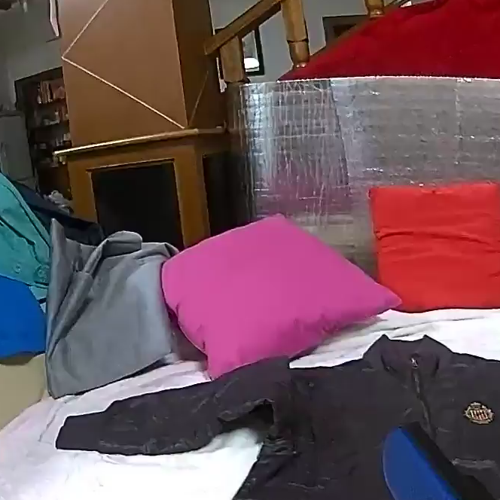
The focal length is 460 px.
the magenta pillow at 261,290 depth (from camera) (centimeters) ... 86
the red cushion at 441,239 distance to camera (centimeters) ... 109
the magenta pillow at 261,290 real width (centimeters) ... 36
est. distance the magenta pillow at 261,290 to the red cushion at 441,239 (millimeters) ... 603
